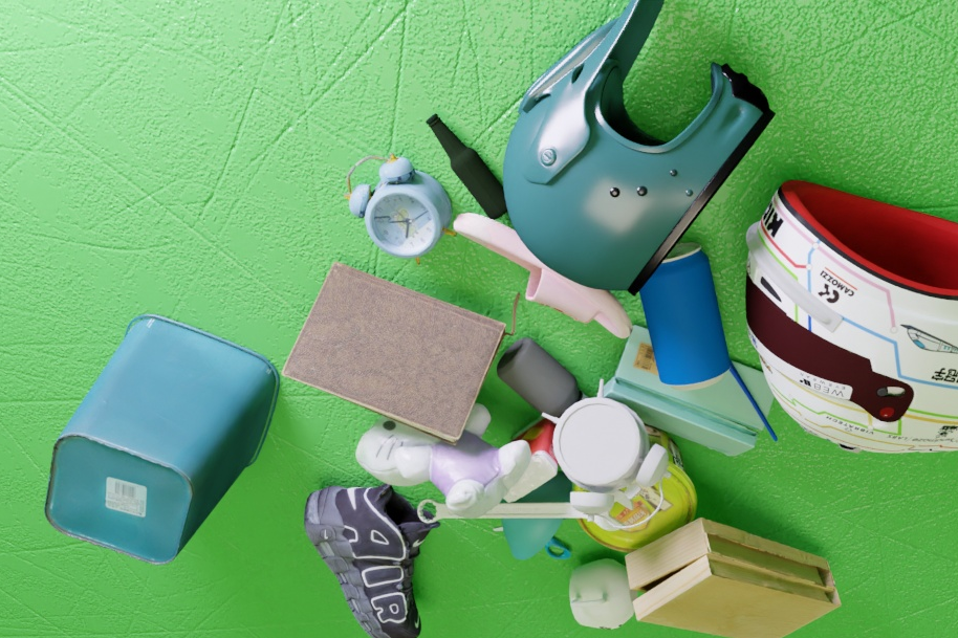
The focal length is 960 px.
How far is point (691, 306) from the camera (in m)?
0.995
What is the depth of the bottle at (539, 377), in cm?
111.9
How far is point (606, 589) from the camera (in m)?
1.208
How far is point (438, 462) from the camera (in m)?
1.057
